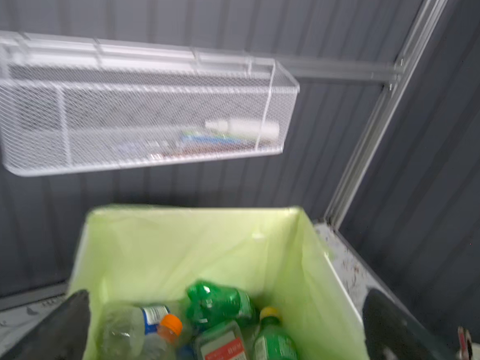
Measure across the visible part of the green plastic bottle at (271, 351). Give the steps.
Physical size ≈ 5.8 cm
Edge pixels: (253, 353), (296, 349)
Size in the image = √((296 - 253)² + (353 - 349)²) = 43 px
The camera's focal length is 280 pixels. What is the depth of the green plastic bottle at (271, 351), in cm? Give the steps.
Distance from the camera = focal length × physical size / size in the image = 280 × 5.8 / 43 = 37.8 cm
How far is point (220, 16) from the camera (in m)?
0.440
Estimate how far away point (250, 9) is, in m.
0.453
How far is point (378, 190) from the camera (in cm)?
76.0
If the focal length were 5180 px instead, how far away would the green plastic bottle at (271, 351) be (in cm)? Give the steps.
Distance from the camera = focal length × physical size / size in the image = 5180 × 5.8 / 43 = 698.7 cm
